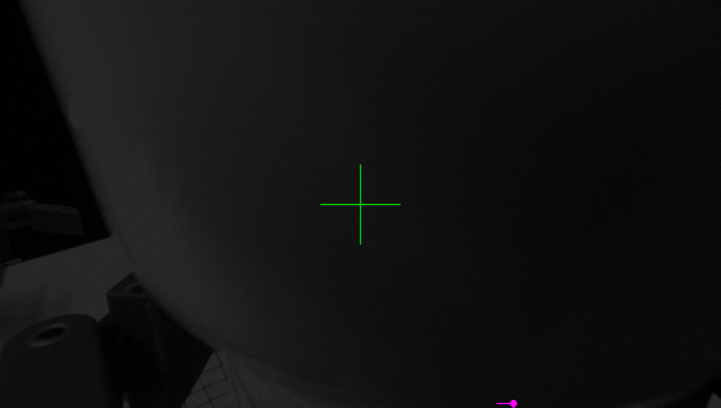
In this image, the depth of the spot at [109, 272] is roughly 388 millimetres.
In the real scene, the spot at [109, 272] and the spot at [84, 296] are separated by 34 millimetres, point to point.
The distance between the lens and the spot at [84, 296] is 360 millimetres.
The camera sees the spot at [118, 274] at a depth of 384 millimetres.
